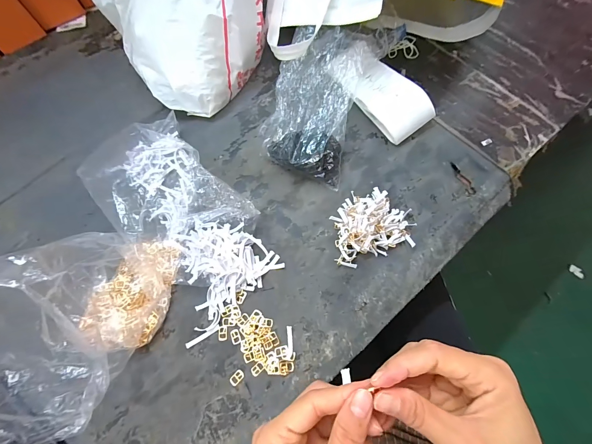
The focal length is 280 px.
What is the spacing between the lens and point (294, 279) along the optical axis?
1.335ft

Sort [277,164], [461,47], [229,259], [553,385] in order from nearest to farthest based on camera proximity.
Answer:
[229,259] → [277,164] → [461,47] → [553,385]

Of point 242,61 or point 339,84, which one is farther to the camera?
point 242,61

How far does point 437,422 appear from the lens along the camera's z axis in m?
0.166

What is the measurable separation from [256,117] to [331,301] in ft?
1.143

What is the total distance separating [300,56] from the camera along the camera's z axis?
460mm

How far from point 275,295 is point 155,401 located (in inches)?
7.93

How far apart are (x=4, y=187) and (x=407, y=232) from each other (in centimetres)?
67.4

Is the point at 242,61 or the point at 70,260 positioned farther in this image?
the point at 242,61

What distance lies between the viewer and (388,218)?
1.365ft

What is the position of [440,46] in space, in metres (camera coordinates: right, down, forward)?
(0.276, -0.334, 0.534)

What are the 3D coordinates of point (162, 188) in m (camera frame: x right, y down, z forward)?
(-0.221, -0.055, 0.465)

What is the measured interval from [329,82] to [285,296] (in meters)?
0.329

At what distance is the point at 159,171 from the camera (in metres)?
0.472

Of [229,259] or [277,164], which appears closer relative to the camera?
[229,259]

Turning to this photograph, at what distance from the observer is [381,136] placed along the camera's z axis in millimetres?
475

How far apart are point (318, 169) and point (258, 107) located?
191mm

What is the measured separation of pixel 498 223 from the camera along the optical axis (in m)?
1.069

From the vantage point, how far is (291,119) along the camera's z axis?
0.443 m

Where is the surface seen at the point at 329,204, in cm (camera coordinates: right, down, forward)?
(5.2, -2.7, 44.3)

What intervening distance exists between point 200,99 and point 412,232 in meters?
0.420

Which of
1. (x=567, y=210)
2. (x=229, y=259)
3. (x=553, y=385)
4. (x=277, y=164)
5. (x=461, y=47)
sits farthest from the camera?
(x=567, y=210)

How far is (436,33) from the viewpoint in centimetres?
54.3
